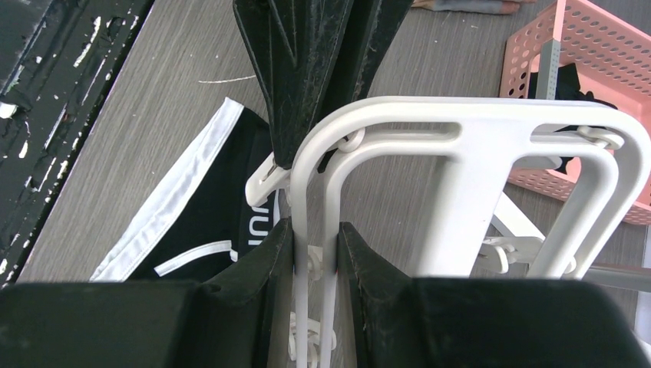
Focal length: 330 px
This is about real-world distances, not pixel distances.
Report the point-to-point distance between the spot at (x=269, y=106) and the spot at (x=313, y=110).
2.3 cm

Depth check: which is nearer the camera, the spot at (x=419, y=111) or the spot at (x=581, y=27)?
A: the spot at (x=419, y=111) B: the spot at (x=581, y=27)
A

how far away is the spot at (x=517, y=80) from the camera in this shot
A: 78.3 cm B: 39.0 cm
B

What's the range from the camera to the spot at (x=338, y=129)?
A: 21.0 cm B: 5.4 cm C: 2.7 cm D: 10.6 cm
D

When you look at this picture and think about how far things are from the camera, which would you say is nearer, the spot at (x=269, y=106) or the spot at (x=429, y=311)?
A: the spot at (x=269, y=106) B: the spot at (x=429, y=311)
B

